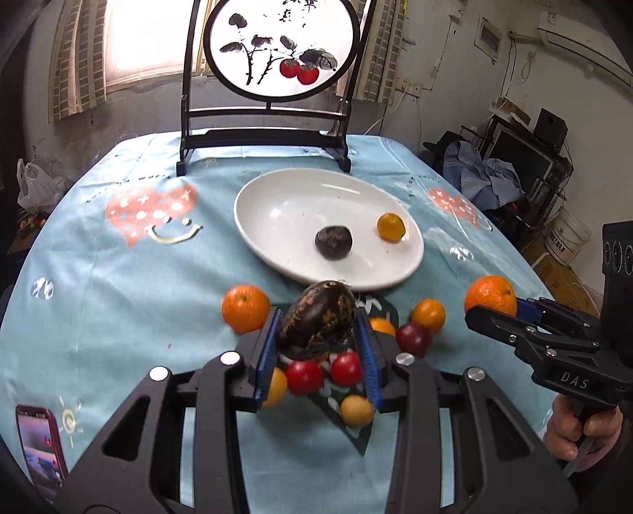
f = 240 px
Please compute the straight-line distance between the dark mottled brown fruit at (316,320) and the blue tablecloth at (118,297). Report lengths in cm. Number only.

23.3

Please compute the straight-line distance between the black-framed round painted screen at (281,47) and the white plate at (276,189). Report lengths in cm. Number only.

29.8

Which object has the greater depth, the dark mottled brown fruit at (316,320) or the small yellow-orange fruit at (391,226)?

small yellow-orange fruit

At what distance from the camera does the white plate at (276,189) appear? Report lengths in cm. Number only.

36.2

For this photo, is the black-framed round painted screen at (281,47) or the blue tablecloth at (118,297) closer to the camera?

blue tablecloth

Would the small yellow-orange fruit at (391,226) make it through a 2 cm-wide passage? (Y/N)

N

